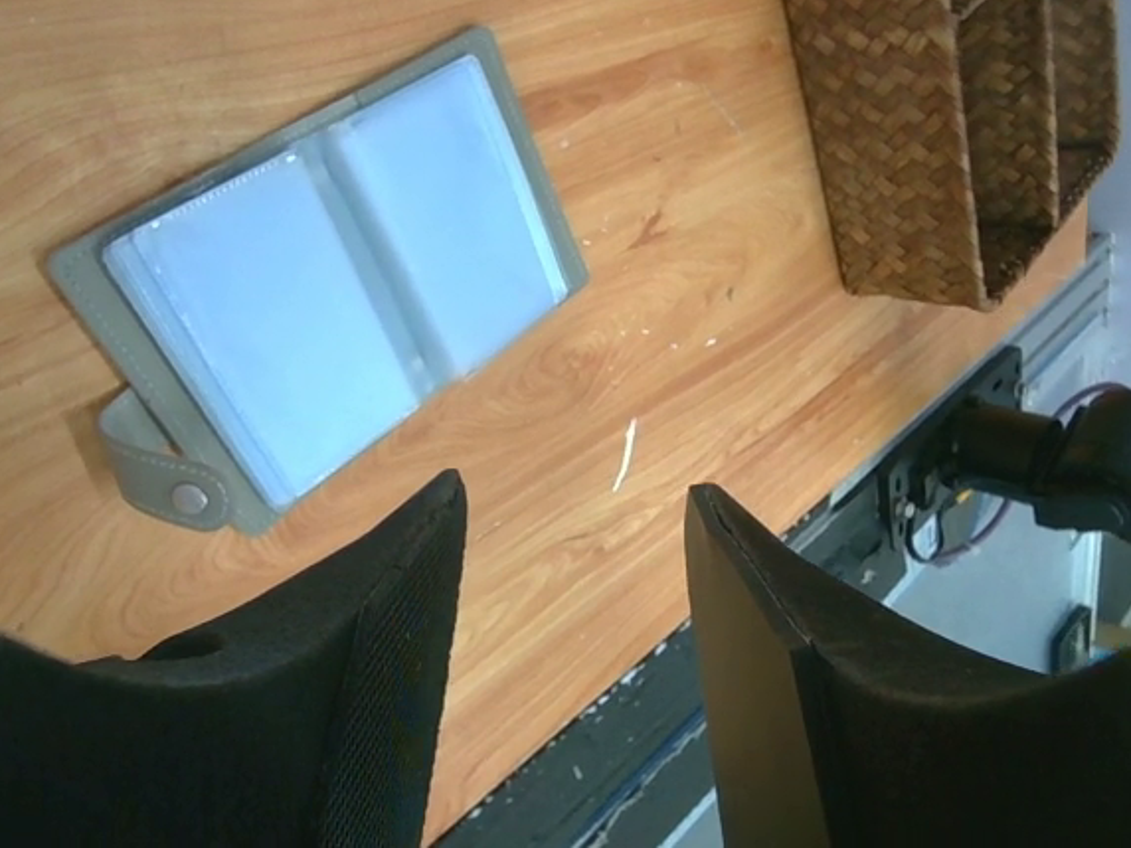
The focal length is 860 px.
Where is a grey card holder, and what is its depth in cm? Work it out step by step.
Pixel: (323, 279)
Edges: (97, 424), (549, 182)
Size in the image = sqrt((549 - 97)^2 + (424 - 182)^2) = 513 px
Actual size ≈ 17.3 cm
Depth = focal length * actual size / size in the image = 860 * 17.3 / 513 = 29.0 cm
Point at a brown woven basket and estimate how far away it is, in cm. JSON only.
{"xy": [952, 32], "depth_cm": 35.2}
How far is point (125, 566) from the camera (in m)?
0.25
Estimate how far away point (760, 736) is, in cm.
8.7
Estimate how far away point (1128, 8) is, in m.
0.68
